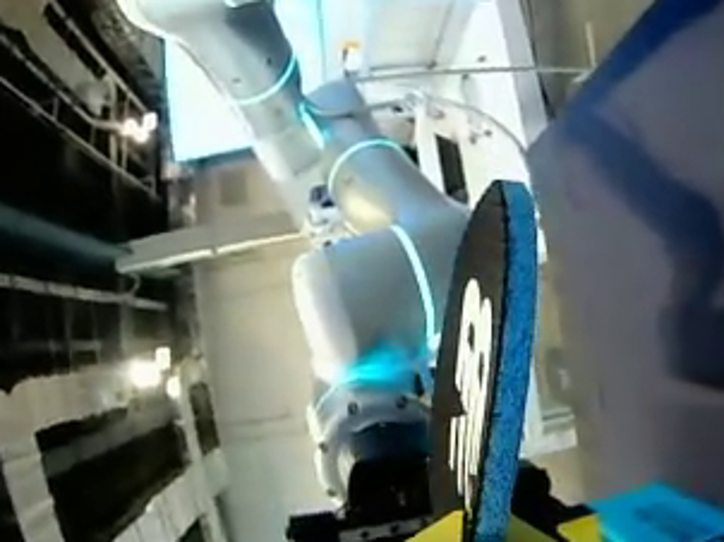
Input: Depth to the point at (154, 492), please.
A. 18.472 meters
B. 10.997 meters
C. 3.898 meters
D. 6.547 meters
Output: D. 6.547 meters
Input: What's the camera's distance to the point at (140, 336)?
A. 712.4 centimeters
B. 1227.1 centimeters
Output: A. 712.4 centimeters
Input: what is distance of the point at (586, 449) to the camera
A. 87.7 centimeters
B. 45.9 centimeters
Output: A. 87.7 centimeters
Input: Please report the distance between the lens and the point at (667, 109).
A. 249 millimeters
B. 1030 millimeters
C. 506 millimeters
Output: C. 506 millimeters
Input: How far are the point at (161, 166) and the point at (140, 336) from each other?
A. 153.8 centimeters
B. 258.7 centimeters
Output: B. 258.7 centimeters
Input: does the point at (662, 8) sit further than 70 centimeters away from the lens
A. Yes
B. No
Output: B. No
